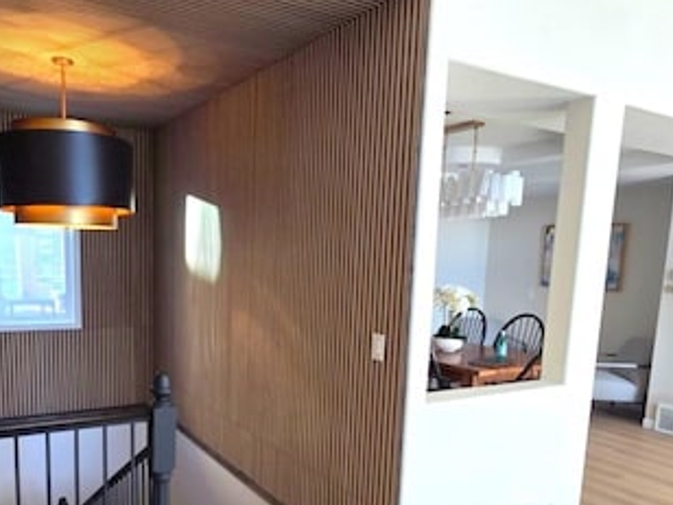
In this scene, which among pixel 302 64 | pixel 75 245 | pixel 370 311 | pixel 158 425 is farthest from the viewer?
pixel 75 245

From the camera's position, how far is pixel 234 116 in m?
4.00

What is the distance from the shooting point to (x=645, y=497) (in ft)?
12.9

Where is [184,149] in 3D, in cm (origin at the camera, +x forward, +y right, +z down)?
(479, -125, -80)

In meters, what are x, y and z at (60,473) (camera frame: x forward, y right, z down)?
(4.99, -2.61, 2.07)

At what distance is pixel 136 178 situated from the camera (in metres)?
5.34

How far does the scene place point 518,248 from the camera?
27.4ft

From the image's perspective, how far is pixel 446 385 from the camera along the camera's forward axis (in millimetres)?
4123

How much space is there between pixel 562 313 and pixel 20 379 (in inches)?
173

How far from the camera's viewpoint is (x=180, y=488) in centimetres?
466

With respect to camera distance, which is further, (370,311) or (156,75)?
(156,75)

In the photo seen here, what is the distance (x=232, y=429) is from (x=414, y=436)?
177 centimetres

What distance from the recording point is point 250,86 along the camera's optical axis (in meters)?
3.82

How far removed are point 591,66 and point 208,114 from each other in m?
2.46

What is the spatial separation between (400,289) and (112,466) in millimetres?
4024

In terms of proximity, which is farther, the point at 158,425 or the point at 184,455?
the point at 184,455

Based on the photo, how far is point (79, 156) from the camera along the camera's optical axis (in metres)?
2.82

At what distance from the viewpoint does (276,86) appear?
3.56m

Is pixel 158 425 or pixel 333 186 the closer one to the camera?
pixel 158 425

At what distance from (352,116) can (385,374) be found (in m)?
1.25

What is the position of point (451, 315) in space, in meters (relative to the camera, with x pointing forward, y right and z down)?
(4.74, 0.89, 0.53)

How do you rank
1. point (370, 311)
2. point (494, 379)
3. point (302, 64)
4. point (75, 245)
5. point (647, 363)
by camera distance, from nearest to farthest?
point (370, 311) → point (302, 64) → point (494, 379) → point (75, 245) → point (647, 363)

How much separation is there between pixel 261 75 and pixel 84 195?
4.57 feet
